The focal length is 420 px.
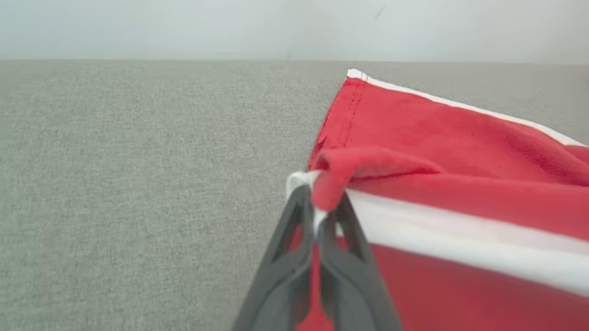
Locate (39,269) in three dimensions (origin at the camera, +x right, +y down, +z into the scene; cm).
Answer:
(-11.9, 4.9, 19.3)

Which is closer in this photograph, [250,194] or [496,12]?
[250,194]

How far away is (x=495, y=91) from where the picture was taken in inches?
16.46

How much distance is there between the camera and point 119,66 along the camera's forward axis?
14.65 inches

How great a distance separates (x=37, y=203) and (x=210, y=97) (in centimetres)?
14.7

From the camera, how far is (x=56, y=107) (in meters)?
0.30

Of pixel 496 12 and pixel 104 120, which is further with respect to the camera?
pixel 496 12

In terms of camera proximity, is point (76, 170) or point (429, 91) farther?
point (429, 91)

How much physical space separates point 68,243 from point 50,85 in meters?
0.17

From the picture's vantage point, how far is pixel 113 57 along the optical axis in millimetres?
516

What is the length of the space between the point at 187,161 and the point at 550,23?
673mm

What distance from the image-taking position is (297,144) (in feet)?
0.95

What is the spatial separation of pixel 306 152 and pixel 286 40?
32.5 cm

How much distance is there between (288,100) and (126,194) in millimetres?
154

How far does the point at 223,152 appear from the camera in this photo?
0.896 ft

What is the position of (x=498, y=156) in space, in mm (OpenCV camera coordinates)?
(157, -7, 314)

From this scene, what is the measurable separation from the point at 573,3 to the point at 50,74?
743 millimetres

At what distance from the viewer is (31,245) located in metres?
0.20

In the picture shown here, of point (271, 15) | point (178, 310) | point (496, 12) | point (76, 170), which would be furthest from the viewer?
point (496, 12)

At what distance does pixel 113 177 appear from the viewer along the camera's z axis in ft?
0.80

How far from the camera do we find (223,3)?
0.52 m

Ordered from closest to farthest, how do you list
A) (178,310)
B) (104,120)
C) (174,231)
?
(178,310) < (174,231) < (104,120)

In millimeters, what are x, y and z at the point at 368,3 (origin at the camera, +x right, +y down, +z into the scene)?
(99, -218, 567)
